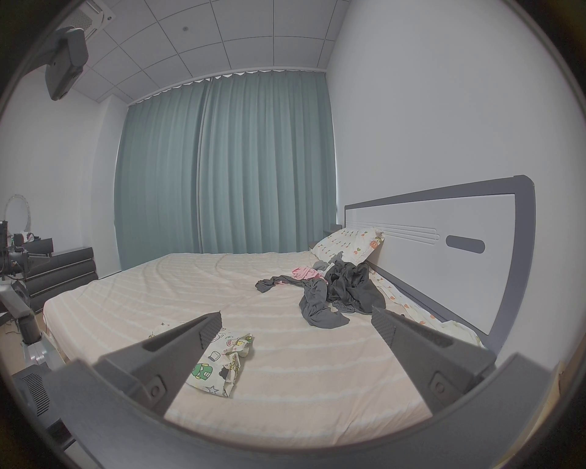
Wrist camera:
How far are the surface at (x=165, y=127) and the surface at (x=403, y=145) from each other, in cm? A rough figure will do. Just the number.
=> 275
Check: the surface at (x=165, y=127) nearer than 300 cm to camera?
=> Yes
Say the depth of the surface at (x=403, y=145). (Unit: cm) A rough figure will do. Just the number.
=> 62
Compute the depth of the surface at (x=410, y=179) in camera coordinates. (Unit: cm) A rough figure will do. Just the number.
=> 61
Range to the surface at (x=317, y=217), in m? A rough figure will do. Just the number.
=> 1.96
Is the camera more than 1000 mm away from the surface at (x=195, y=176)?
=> Yes
